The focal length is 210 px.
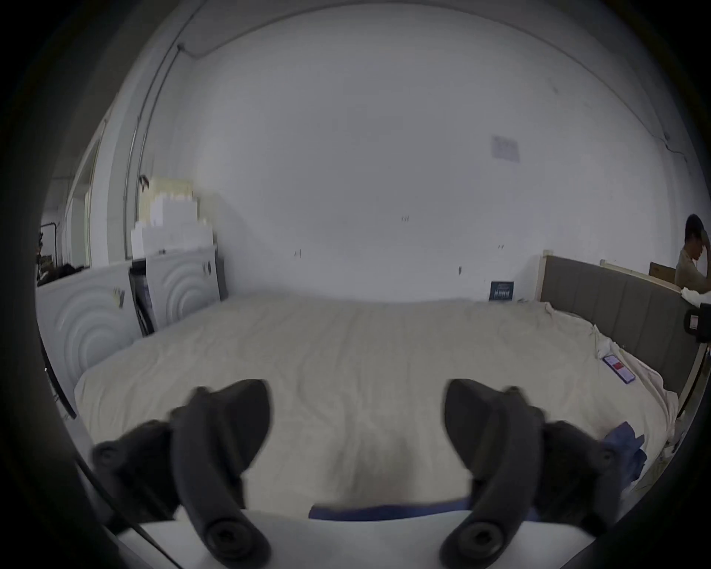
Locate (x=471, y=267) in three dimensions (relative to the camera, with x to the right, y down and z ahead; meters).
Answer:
(0.678, -0.106, 1.120)

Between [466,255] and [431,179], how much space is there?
0.48 metres

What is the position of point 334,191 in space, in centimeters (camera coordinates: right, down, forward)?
(-12.6, -54.7, 114.1)

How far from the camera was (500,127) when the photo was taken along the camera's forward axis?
0.87 meters

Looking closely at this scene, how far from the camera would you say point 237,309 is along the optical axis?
3.246 ft

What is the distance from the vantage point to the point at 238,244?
4.292ft

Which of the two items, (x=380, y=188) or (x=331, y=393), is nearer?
(x=331, y=393)

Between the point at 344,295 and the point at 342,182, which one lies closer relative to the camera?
the point at 342,182

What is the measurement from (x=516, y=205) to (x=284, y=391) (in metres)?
1.48

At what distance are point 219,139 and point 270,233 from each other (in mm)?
958

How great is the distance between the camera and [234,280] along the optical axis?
1375 mm

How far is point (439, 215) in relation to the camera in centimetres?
108.7

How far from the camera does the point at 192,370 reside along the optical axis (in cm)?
46.3

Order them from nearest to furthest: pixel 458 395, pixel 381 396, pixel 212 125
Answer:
pixel 458 395 → pixel 381 396 → pixel 212 125

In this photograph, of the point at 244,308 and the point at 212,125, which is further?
the point at 212,125

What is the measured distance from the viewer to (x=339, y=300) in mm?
1164

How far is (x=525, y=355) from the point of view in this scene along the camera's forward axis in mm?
519

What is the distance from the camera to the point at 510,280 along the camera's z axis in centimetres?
109.3

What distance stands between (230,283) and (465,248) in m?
1.61

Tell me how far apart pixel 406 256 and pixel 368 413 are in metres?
0.93

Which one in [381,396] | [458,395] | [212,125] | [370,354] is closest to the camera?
[458,395]

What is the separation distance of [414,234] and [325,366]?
87.5 centimetres

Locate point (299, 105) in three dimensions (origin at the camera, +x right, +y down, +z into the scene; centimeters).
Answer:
(-37.9, -119.5, 102.0)
